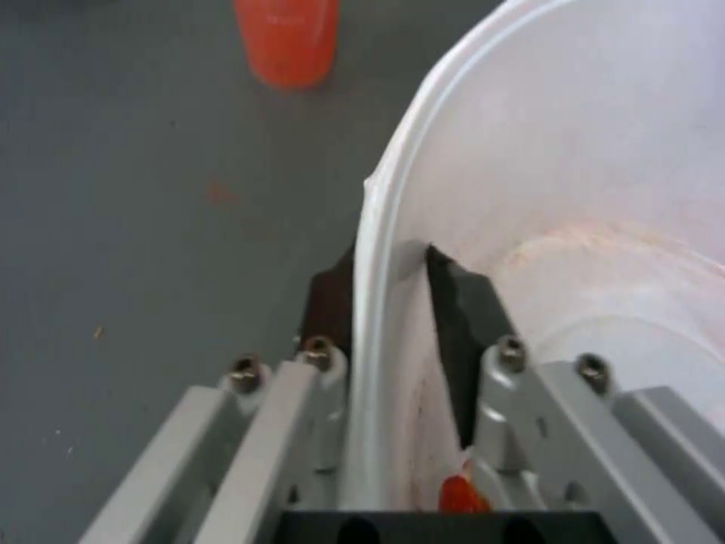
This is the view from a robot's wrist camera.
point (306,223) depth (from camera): 18.3 cm
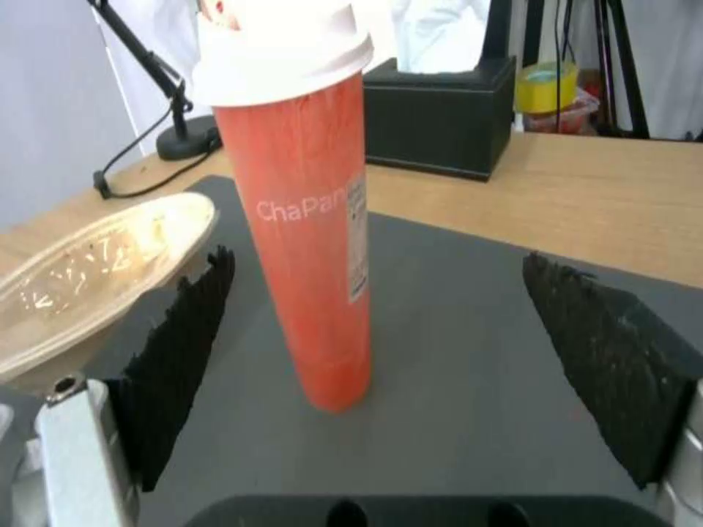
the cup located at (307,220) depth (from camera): 18.0 cm
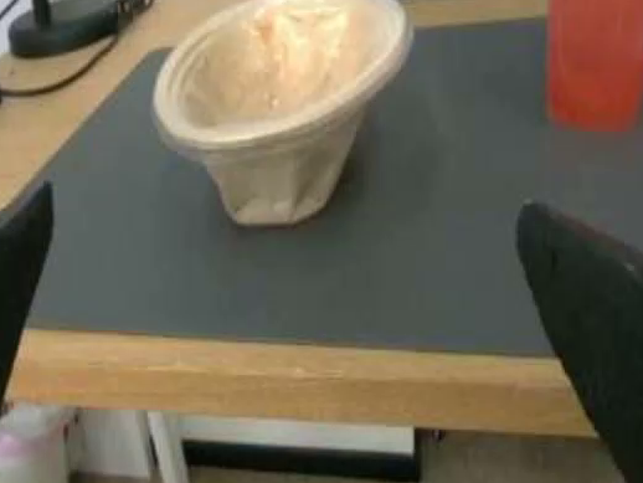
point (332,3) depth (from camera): 45.4 cm
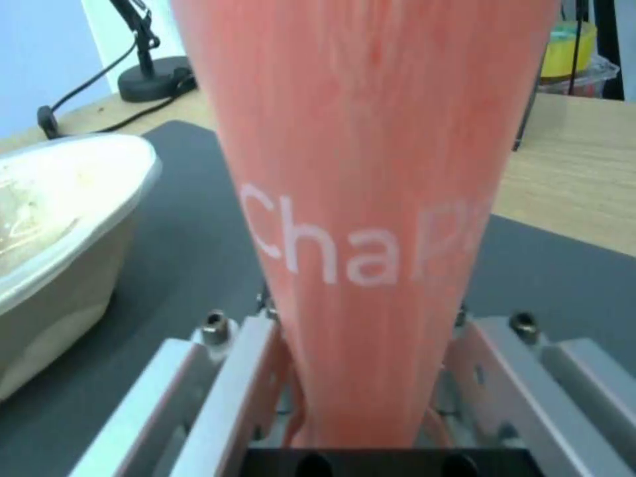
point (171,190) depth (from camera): 33.2 cm
